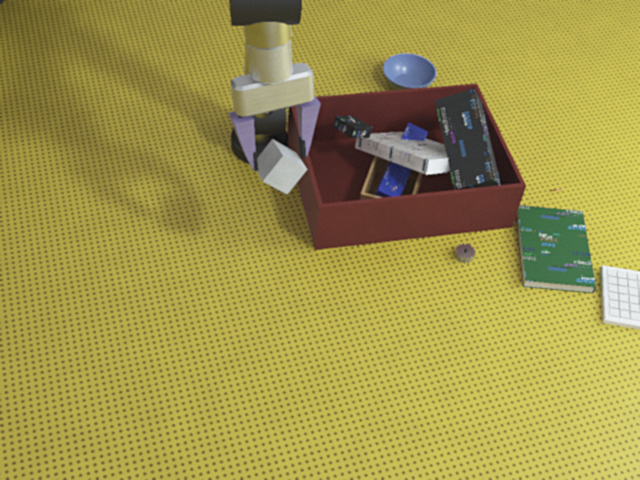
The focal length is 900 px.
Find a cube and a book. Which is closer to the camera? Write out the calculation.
Cube: pixel (280, 166), depth ≈ 144.4 cm
Book: pixel (554, 249), depth ≈ 173.8 cm
Depths: 144.4 < 173.8
Closer: cube
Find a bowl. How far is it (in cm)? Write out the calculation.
Location: (409, 71)
Endpoints: (384, 72), (435, 68)
Size in pixels = √((435 - 384)² + (72 - 68)²) = 51 px
True size ≈ 11.5 cm
Depth = focal length × true size / size in pixels = 900 × 11.5 / 51 = 202.9 cm
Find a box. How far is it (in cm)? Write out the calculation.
Location: (352, 127)
Endpoints: (335, 117), (369, 137)
Size in pixels = √((369 - 335)² + (137 - 117)²) = 39 px
True size ≈ 8.0 cm
Depth = focal length × true size / size in pixels = 900 × 8.0 / 39 = 184.6 cm
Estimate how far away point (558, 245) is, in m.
1.75
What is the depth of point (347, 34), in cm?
216.7
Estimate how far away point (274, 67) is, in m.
1.33
